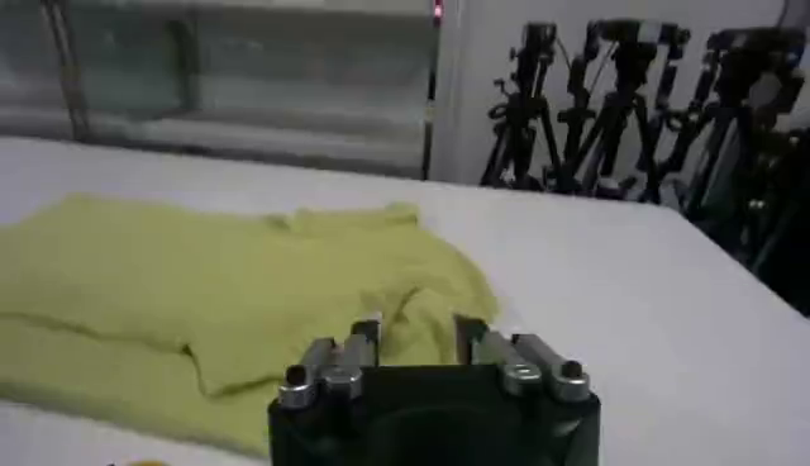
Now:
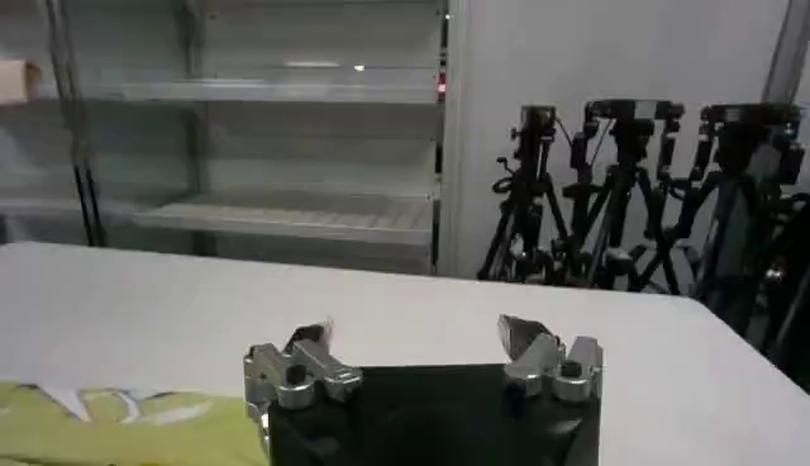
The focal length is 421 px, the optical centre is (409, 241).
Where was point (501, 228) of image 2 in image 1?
[494, 153]
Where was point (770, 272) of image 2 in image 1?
[753, 203]
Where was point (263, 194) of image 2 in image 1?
[257, 114]
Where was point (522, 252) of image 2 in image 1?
[512, 177]
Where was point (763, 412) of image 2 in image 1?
[711, 291]
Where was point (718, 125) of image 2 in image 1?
[722, 53]
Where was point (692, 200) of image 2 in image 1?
[688, 132]
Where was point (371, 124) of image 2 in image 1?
[367, 43]
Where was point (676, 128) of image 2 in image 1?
[679, 55]
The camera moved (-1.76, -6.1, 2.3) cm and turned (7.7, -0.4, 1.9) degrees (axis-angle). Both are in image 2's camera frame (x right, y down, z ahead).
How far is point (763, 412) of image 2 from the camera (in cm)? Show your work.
Same point in image 1: (711, 291)
Lens distortion: small
With the camera's turn undone = (711, 291) rotated by (-7.7, 0.4, -1.9) degrees = (725, 340)
Parallax in y = 340 - 412 = -72 px
Pixels from centre = 340 - 241 = 99 px
Depth = (focal length × move down - pixels from centre × move ahead) / parallax = (421 × (-6.1) - 99 × 2.3) / (-72) = (-2568.1 - 227.7) / (-72) = -2795.8 / (-72) = 38.8 cm
